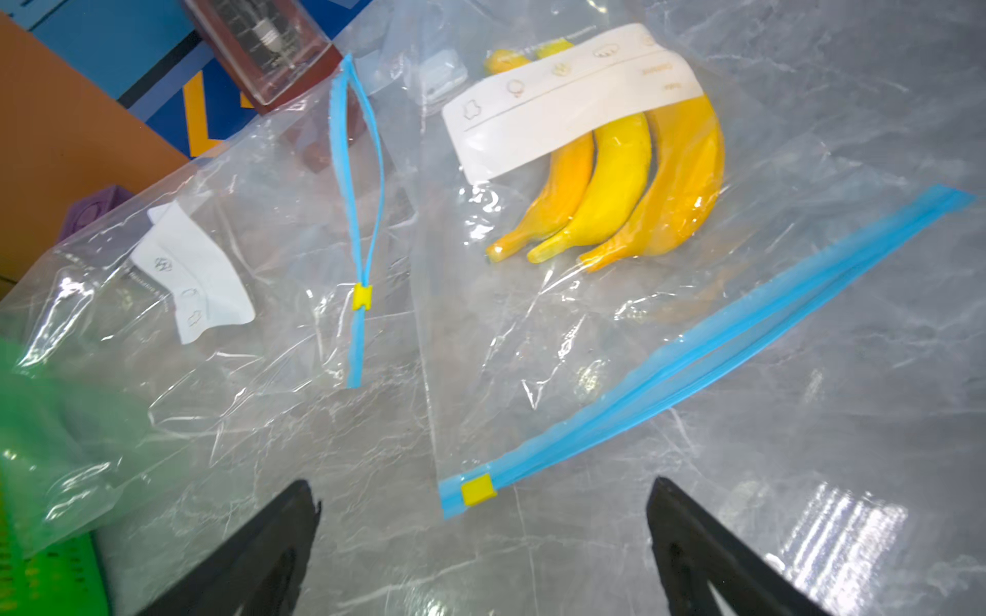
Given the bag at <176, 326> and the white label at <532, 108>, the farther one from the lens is the bag.
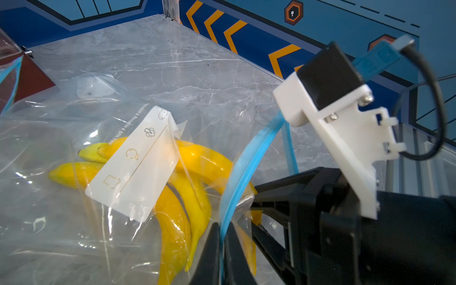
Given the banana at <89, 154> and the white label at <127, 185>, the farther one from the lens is the banana.
